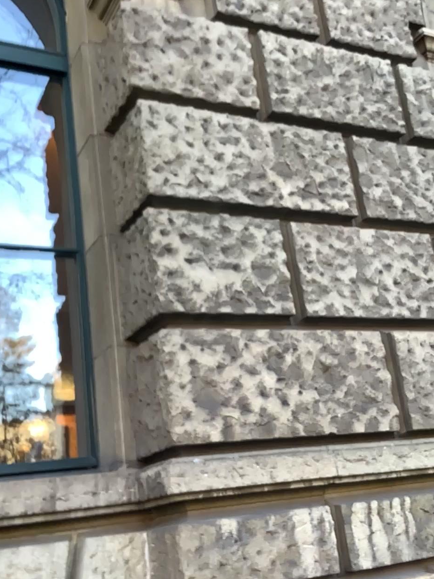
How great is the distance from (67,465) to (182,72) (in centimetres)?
176

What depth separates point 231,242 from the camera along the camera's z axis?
123 inches

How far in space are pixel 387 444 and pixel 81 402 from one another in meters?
1.33

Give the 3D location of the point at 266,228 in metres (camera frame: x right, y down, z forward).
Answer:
(0.21, -0.26, 3.23)

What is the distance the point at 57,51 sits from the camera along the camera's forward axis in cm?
403

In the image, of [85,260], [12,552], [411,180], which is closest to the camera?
[12,552]

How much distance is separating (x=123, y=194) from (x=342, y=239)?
1.04 metres

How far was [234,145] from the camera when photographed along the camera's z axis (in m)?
3.30

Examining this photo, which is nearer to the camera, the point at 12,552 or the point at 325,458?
the point at 12,552

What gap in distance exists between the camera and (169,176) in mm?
3075

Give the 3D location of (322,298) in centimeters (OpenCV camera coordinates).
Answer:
(46, 4, 323)

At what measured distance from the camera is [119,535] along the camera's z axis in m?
2.81

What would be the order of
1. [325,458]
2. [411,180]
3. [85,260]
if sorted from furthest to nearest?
[411,180] > [85,260] > [325,458]

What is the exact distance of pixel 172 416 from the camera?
277 centimetres

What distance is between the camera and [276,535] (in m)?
2.75

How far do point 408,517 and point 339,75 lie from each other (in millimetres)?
2152

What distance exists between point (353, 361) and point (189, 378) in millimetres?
782

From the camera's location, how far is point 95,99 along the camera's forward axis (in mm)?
3448

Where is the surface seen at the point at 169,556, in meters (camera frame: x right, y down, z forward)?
(-0.17, 0.94, 2.66)

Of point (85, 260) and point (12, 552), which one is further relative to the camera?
point (85, 260)

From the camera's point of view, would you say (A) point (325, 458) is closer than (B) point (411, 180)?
Yes

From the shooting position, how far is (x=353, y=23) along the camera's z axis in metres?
3.96

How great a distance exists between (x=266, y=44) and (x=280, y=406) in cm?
180
